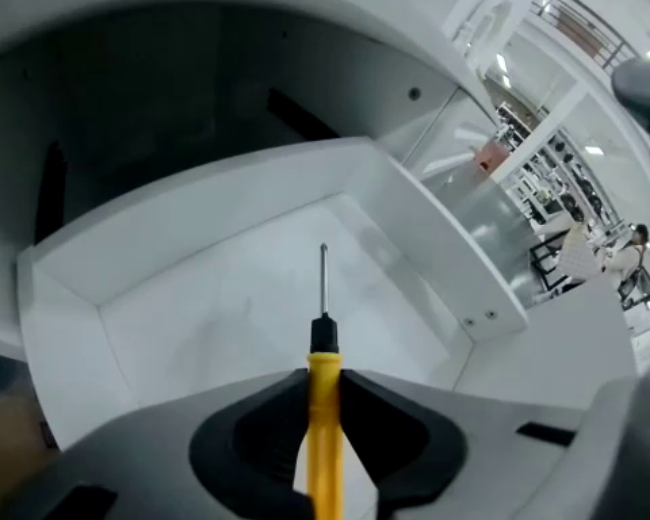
yellow-handled screwdriver position in the image: (322, 444)
the surface at (197, 362) depth estimate: 133 mm
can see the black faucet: nope
estimated depth of the surface at (194, 389): 122 mm
